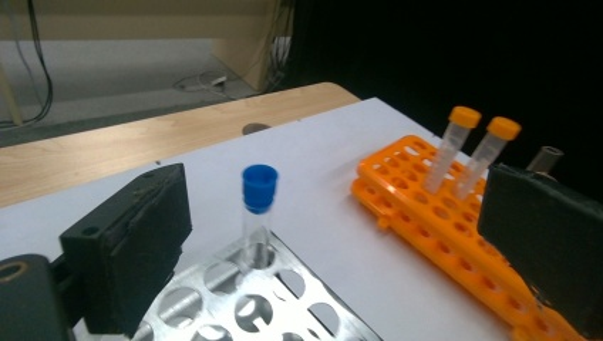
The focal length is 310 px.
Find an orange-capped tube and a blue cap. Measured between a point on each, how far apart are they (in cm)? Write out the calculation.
Orange-capped tube: pixel (504, 127), depth ~ 25.5 cm
Blue cap: pixel (260, 175), depth ~ 14.3 cm
Gap across the image ~ 19.1 cm
Depth gap = 25.5 - 14.3 = 11.2 cm
Total distance = sqrt(gap across the image**2 + depth gap**2) = sqrt(19.1**2 + 11.2**2) = 22.1 cm
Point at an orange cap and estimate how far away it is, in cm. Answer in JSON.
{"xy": [465, 117], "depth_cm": 25.5}
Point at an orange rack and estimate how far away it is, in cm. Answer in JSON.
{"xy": [433, 219], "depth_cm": 26.8}
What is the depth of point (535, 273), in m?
0.077
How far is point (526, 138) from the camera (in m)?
0.910
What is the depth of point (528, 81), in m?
0.876
